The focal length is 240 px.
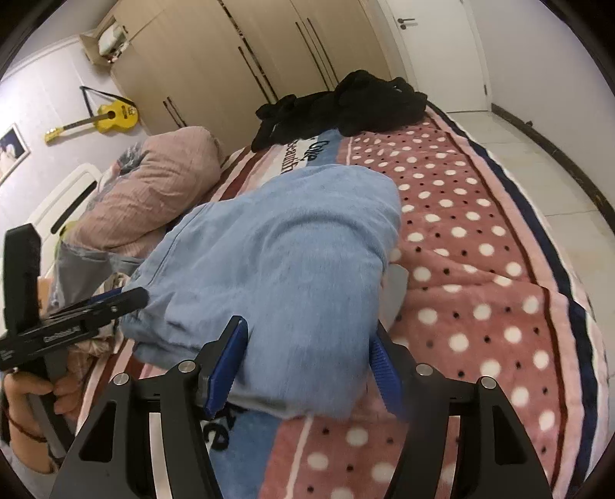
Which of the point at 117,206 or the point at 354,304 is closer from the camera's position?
the point at 354,304

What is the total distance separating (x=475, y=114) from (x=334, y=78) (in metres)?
1.44

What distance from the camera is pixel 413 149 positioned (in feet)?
1.36

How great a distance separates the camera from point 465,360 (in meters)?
0.16

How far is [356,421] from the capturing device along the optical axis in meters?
0.17

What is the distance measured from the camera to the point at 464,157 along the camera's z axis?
1.098 ft

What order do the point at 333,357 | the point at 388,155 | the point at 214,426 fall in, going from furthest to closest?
the point at 388,155
the point at 214,426
the point at 333,357

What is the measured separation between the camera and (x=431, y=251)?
25.0 cm

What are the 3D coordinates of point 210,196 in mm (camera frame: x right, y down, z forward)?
(-302, -211, 723)

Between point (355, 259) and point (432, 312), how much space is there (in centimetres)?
14.1

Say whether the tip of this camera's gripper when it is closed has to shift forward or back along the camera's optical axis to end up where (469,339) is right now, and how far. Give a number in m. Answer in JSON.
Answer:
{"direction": "forward", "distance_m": 0.040}

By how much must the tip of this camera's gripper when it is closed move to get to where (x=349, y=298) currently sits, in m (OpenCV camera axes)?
(0.021, -0.018, -0.018)

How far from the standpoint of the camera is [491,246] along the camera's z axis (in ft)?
0.70

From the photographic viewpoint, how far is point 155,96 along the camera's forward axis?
140.3 cm

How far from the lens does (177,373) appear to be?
0.07 metres

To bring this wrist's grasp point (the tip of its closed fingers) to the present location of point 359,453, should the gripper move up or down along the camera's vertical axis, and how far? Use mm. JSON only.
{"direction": "down", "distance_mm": 126}

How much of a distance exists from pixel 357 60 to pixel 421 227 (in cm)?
156.2

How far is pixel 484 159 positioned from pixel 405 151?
168 millimetres

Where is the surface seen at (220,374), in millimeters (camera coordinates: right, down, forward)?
(-31, 42, 77)

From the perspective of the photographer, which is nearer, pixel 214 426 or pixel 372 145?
pixel 214 426

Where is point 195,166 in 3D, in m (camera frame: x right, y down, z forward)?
(-0.355, -0.314, 0.686)

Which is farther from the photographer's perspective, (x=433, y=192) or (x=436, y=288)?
(x=433, y=192)

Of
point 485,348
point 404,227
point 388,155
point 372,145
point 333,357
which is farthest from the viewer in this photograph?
point 372,145

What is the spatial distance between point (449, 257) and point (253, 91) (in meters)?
1.78

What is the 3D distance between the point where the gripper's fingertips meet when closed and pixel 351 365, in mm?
37

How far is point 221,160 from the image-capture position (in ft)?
2.69

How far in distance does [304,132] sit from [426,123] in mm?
396
